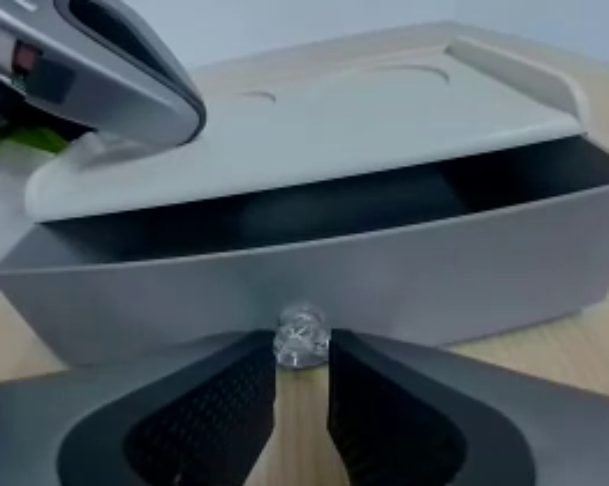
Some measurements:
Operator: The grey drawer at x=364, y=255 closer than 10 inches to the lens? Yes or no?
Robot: Yes.
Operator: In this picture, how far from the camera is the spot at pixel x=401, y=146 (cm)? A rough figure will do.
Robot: Its depth is about 12 centimetres.
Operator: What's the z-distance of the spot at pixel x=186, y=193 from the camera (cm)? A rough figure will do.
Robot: It's 13 centimetres away.
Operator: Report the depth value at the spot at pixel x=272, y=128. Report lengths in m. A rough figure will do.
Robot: Roughly 0.15 metres from the viewpoint.
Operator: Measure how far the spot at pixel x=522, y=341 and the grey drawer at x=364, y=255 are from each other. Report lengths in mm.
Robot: 79 millimetres or so.
